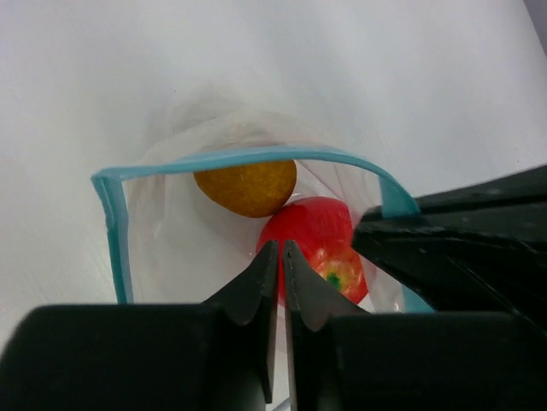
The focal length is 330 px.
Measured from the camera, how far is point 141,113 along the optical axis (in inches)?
9.23

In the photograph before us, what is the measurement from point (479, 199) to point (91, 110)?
234 millimetres

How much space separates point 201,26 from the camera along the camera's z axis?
252mm

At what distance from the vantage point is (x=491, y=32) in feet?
1.171

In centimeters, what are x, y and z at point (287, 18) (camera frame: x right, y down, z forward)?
(0.8, -15.6, 27.6)

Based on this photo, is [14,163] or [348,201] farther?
[348,201]

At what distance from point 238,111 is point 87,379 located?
244 mm

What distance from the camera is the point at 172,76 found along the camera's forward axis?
0.243 m

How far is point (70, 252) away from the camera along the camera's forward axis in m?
0.216

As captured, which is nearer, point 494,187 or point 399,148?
point 494,187

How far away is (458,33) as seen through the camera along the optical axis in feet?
1.116

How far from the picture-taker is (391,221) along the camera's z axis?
108mm

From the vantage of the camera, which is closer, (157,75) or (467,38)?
(157,75)

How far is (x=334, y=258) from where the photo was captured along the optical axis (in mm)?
206

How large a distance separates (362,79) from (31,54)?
25.1 centimetres

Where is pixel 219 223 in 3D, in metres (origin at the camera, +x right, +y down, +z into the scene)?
(-0.044, 0.013, 0.248)

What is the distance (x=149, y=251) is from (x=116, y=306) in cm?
21.1

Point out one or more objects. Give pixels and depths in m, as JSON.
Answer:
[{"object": "red fruit", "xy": [313, 235], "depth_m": 0.206}, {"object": "zip-top bag", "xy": [162, 249], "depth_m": 0.234}, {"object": "brownish-orange fruit", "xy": [246, 185], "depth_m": 0.203}]
